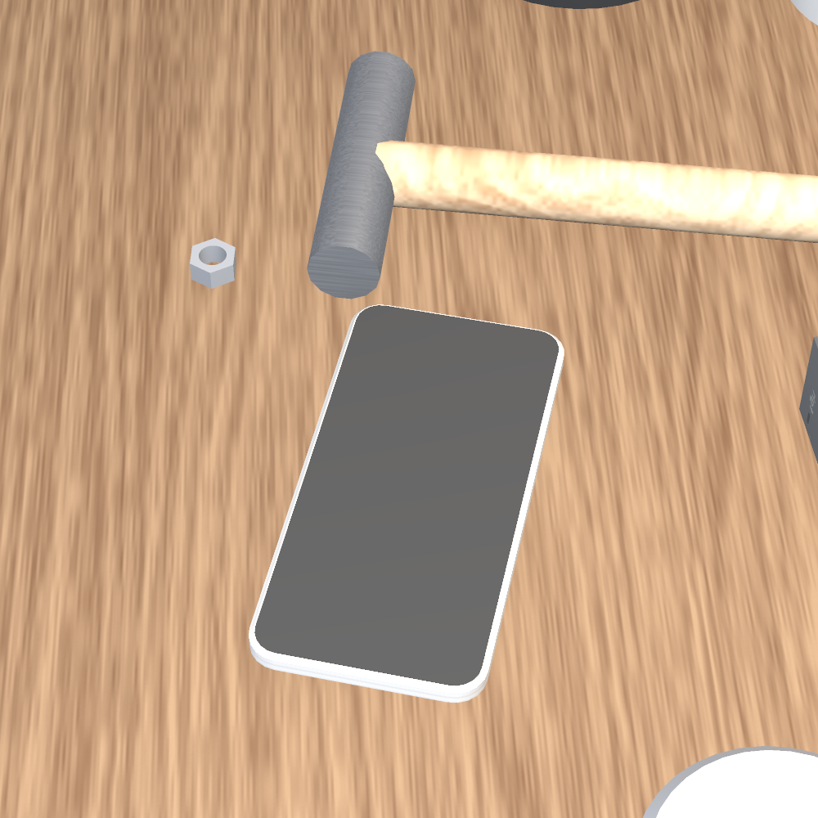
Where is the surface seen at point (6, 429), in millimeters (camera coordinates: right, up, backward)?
(-141, -7, -785)

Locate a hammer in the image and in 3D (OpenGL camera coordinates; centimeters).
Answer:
(516, 186), at (4.0, 8.3, -83.8)

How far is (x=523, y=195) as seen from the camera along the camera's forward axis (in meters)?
0.838

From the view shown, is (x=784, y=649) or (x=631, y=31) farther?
(x=631, y=31)

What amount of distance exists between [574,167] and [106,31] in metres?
0.218

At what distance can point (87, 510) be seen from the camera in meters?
0.761

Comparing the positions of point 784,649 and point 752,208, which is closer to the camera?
point 784,649

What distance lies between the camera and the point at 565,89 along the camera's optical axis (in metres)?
0.907

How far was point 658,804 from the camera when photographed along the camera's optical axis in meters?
0.647

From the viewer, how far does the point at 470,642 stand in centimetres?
71.5

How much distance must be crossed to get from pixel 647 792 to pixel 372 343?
0.200 meters

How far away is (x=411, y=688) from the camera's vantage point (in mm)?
706

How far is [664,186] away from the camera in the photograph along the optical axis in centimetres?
83.4

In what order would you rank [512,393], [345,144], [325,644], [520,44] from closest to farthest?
[325,644] < [512,393] < [345,144] < [520,44]

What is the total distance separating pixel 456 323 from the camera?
80.8cm

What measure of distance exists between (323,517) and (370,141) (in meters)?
0.168

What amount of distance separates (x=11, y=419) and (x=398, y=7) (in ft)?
0.875

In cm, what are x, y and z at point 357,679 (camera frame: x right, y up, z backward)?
(-1.6, -8.5, -70.9)
